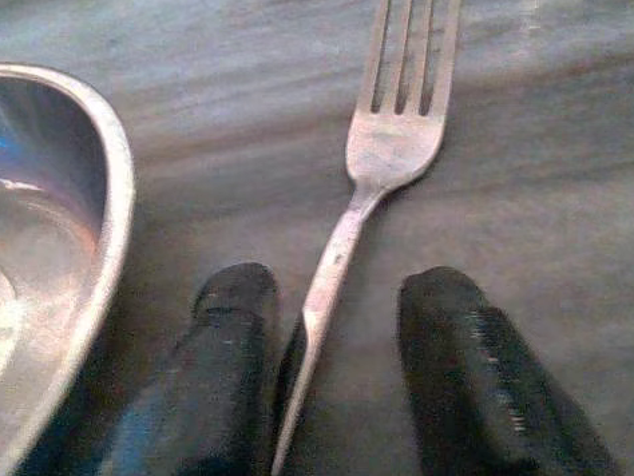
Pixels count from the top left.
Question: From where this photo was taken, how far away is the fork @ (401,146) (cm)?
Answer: ~12.7 cm

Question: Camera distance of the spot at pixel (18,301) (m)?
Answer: ~0.126 m

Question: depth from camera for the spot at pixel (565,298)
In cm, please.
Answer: ~9.6 cm

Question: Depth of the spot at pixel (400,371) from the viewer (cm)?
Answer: ~9.4 cm

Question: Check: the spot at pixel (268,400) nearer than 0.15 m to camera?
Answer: yes

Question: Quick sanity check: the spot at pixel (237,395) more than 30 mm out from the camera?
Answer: yes

